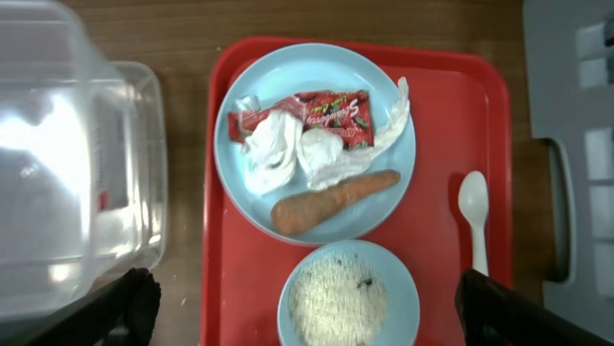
* **fingertip-to-red-and-white wrapper @ <331, 111> distance:** 8.3 in
